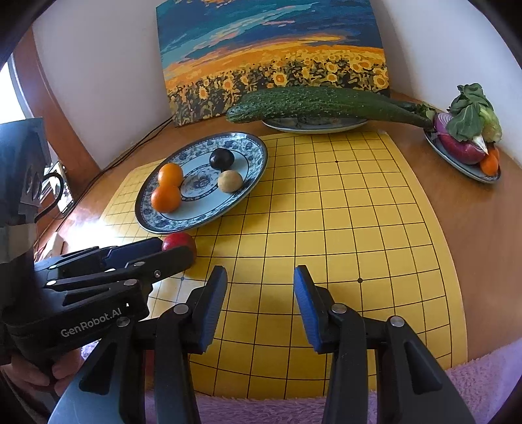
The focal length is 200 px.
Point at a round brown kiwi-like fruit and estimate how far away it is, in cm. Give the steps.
Pixel: (229, 180)
Opposite edges: (218, 187), (240, 175)
Size in pixels = √((240 − 218)² + (187 − 175)²) = 25 px
Physical size ≈ 2.5 cm
Distance from the camera = focal length × physical size ÷ size in pixels = 200 × 2.5 ÷ 25 = 20.0 cm
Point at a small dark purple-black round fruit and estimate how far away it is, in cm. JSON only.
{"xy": [222, 158], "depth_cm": 21.9}
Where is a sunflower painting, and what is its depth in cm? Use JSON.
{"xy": [222, 50], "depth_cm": 30.5}
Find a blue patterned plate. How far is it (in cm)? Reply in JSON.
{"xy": [204, 202], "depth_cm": 20.5}
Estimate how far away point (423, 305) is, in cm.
9.5
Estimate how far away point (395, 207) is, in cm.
15.0
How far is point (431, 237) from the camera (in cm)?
12.2
